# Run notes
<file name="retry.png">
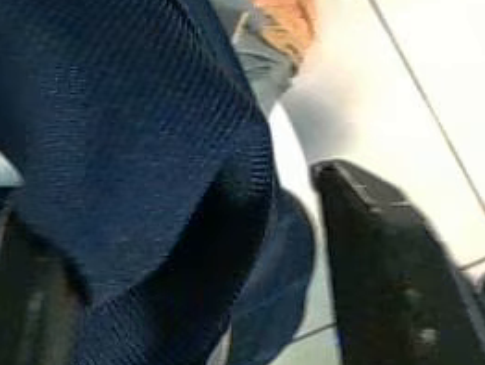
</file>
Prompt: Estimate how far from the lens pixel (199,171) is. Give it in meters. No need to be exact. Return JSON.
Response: {"answer_m": 0.10}

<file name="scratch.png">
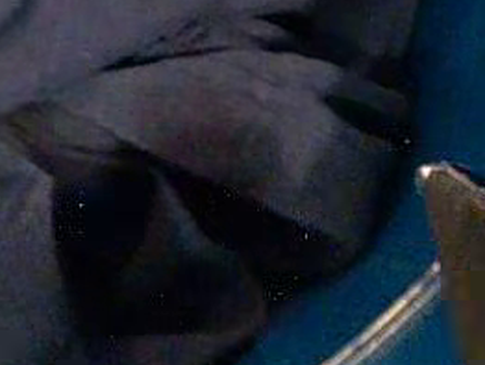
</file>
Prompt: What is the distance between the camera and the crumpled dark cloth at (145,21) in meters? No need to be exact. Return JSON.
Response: {"answer_m": 0.17}

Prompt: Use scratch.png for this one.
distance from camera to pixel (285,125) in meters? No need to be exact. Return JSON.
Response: {"answer_m": 0.16}

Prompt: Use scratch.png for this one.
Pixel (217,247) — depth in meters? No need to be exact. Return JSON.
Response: {"answer_m": 0.15}

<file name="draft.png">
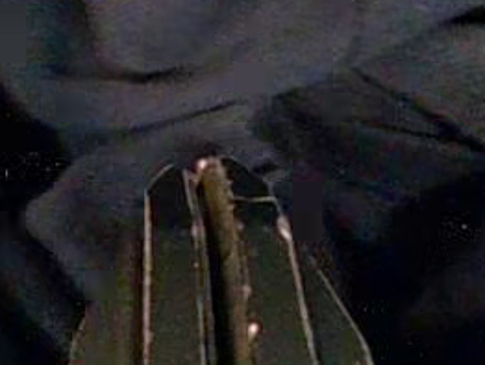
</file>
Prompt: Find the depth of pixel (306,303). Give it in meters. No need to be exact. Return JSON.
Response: {"answer_m": 0.08}

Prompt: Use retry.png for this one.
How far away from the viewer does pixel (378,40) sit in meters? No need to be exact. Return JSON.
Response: {"answer_m": 0.86}

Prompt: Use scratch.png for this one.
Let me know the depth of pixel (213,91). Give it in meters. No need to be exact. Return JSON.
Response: {"answer_m": 0.17}

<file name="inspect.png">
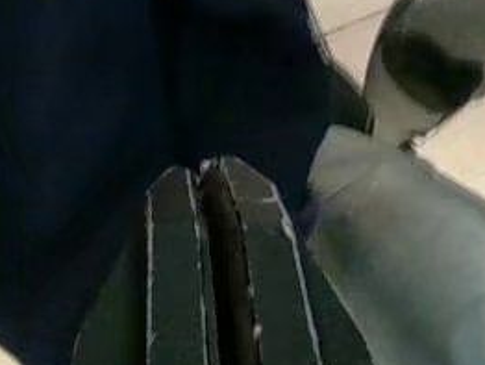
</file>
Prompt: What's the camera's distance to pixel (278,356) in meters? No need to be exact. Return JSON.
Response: {"answer_m": 0.07}

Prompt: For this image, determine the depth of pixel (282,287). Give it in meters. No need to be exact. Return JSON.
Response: {"answer_m": 0.08}

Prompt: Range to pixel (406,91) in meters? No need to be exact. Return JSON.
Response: {"answer_m": 0.62}

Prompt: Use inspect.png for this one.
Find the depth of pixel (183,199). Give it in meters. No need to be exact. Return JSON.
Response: {"answer_m": 0.10}

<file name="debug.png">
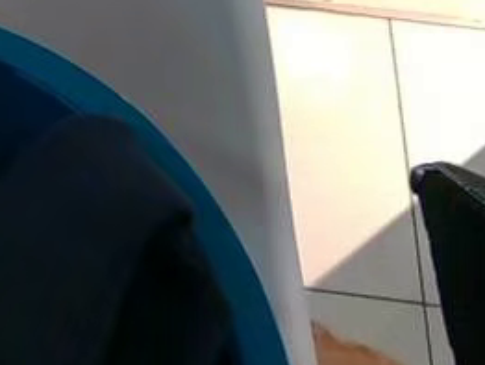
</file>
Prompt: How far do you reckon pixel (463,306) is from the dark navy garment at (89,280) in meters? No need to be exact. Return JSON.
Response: {"answer_m": 0.10}

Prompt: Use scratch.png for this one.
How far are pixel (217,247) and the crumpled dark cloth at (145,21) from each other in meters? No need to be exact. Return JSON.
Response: {"answer_m": 0.05}

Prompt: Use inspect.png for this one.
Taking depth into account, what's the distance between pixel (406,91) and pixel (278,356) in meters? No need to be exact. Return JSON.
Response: {"answer_m": 0.57}

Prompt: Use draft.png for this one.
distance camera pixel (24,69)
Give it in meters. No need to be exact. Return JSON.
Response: {"answer_m": 0.11}

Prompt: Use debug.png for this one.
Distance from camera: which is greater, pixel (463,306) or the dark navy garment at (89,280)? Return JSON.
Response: {"answer": "dark navy garment at (89,280)"}

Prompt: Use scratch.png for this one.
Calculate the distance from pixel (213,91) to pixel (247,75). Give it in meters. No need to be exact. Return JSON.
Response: {"answer_m": 0.01}

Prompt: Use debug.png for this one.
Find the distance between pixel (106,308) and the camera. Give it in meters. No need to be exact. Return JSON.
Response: {"answer_m": 0.18}

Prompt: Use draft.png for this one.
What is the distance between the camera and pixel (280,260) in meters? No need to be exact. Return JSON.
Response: {"answer_m": 0.08}

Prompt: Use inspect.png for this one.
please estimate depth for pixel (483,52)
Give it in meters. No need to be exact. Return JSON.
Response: {"answer_m": 0.54}

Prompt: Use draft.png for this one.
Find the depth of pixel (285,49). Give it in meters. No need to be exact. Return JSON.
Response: {"answer_m": 0.11}

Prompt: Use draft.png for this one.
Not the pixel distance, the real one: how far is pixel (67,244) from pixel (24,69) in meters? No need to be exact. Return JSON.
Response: {"answer_m": 0.03}

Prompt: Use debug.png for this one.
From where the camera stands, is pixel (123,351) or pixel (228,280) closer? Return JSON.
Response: {"answer": "pixel (123,351)"}

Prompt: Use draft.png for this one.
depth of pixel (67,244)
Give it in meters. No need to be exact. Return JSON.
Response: {"answer_m": 0.11}

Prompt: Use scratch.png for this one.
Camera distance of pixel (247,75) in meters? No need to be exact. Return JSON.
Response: {"answer_m": 0.17}

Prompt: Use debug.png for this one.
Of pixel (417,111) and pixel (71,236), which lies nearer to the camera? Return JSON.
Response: {"answer": "pixel (71,236)"}

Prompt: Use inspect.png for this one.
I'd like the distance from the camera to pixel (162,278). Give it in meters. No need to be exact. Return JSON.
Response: {"answer_m": 0.08}

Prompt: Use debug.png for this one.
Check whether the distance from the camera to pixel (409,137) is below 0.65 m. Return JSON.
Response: {"answer": false}

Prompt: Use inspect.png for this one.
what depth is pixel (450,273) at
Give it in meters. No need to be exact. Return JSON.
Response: {"answer_m": 0.33}

